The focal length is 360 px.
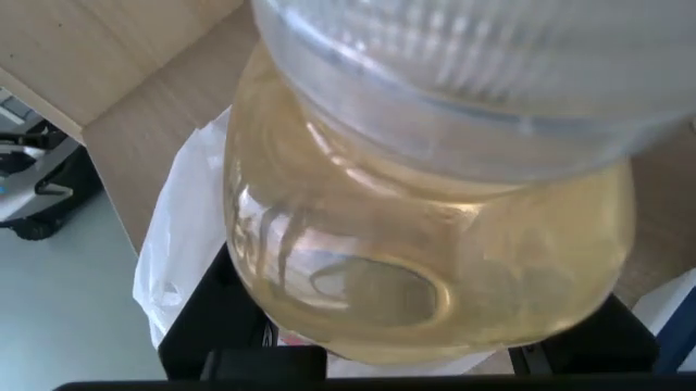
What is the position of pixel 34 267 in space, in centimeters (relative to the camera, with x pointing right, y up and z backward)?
(-129.2, -30.1, -144.5)

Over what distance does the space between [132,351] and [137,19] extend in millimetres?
1071

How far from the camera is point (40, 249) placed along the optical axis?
1.495 meters

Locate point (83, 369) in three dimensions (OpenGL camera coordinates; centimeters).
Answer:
(-85.3, -56.3, -113.0)

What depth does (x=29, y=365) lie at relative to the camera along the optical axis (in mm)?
1183

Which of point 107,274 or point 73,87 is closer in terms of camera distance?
point 73,87

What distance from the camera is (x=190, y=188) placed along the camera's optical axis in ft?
0.729

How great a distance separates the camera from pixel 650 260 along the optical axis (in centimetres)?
21.7

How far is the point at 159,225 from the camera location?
21.6cm

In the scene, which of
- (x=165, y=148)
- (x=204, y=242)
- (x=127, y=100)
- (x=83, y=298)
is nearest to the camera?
(x=204, y=242)

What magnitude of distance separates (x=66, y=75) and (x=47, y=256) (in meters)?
1.396

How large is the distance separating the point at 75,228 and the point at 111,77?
4.471ft

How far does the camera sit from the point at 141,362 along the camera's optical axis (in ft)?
3.604

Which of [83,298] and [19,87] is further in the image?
[83,298]

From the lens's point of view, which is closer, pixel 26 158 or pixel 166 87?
pixel 166 87

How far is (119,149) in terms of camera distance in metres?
0.447

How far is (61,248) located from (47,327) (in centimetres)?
35.2

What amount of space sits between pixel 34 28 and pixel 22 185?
56.23 inches

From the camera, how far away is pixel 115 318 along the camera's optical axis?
121.6 centimetres

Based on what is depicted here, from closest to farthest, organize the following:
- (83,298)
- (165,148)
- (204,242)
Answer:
(204,242) < (165,148) < (83,298)

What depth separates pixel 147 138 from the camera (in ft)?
1.446

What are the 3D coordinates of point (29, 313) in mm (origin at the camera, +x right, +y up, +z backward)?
(-1188, -443, -1312)

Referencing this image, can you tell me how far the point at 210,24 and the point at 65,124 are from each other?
24.9 centimetres
